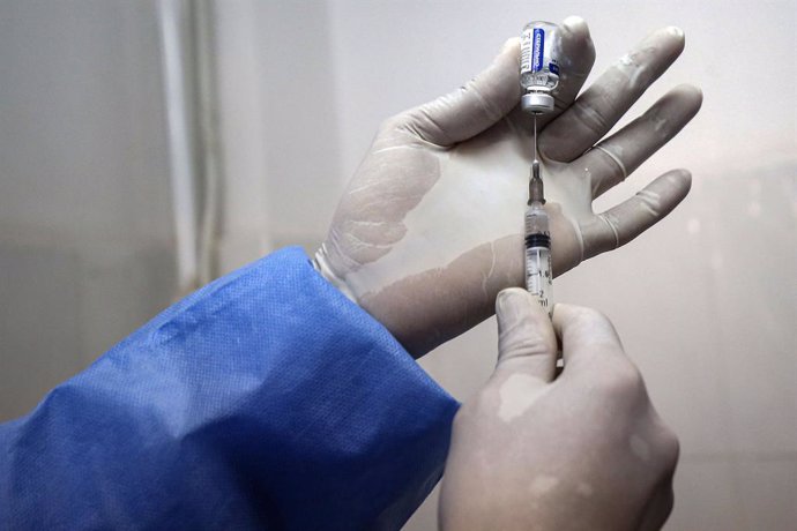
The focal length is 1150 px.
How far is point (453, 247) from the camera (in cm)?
49.7
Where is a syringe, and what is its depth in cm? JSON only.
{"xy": [537, 241], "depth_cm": 47.3}
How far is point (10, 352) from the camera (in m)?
0.548
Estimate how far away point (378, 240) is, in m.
0.495
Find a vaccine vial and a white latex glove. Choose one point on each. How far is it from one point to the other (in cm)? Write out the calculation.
Vaccine vial: pixel (538, 66), depth ≈ 47.6 cm
White latex glove: pixel (479, 187), depth ≈ 50.8 cm
Offset across the image ≈ 5.3 cm
Depth offset = 50.8 - 47.6 = 3.2 cm
Straight-line distance = √(offset across the image² + depth offset²) = √(5.3² + 3.2²) = 6.2 cm
